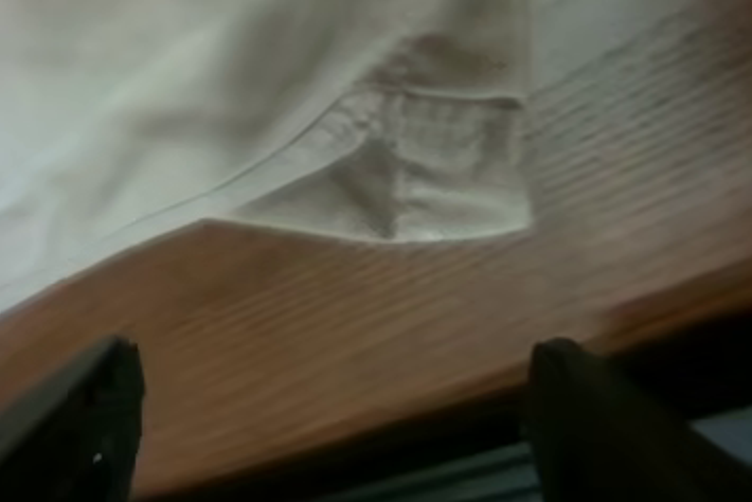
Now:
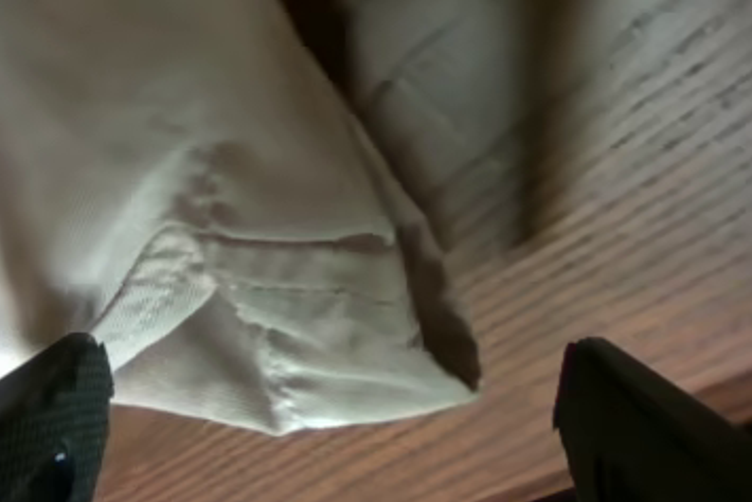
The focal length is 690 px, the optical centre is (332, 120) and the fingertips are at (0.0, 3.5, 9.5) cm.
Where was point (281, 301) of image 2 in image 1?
[437, 137]
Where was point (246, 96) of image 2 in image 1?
[458, 0]
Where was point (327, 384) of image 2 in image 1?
[437, 206]
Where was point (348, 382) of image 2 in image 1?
[454, 205]
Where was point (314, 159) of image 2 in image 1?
[494, 44]
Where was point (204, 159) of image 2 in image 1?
[409, 44]
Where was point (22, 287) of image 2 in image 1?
[245, 110]
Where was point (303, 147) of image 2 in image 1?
[490, 35]
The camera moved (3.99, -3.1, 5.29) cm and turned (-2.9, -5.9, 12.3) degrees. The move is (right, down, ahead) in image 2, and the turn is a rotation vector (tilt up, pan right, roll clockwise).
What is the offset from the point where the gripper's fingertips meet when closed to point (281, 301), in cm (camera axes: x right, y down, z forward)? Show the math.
In image 1: (437, 137)
Lens distortion: small
Corrected for the turn = (437, 137) rotated by (2.9, 5.9, -12.3) degrees = (508, 71)
Parallax in y = 71 - 301 = -230 px
Pixels from centre = 71 - 120 = -49 px
Depth = (focal length × move down - pixels from centre × move ahead) / parallax = (690 × (-3.1) - (-49) × 5.29) / (-230) = (-2139 - (-259.21)) / (-230) = -1879.79 / (-230) = 8.2 cm
Right of the camera = (x - centre x) × depth / focal length = (281 - 332) × 8.2 / 690 = -0.6 cm
Down from the camera = (y - centre y) × depth / focal length = (301 - 120) × 8.2 / 690 = 2.2 cm
From the fingertips = (right, down, depth) - fingertips = (-0.6, 2.2, 8.2) - (0.0, 3.5, 9.5) = (-0.6, -1.3, -1.3) cm
Is that point where the fingertips would close? maybe
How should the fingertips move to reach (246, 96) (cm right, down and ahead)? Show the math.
In image 1: (458, 0)
Lens distortion: small
Corrected for the turn = (458, 0) rotated by (2.9, 5.9, -12.3) degrees = (501, -72)
Parallax in x = 501 - 246 = 255 px
Pixels from centre = 501 - 332 = 169 px
Depth = (focal length × move right - pixels from centre × move ahead) / parallax = (690 × 3.99 - 169 × 5.29) / 255 = (2753.1 - 894.01) / 255 = 1859.09 / 255 = 7.3 cm
Right of the camera = (x - centre x) × depth / focal length = (246 - 332) × 7.3 / 690 = -0.9 cm
Down from the camera = (y - centre y) × depth / focal length = (96 - 120) × 7.3 / 690 = -0.3 cm
From the fingertips = (right, down, depth) - fingertips = (-0.9, -0.3, 7.3) - (0.0, 3.5, 9.5) = (-0.9, -3.8, -2.2) cm
Is that point where the fingertips would close? no
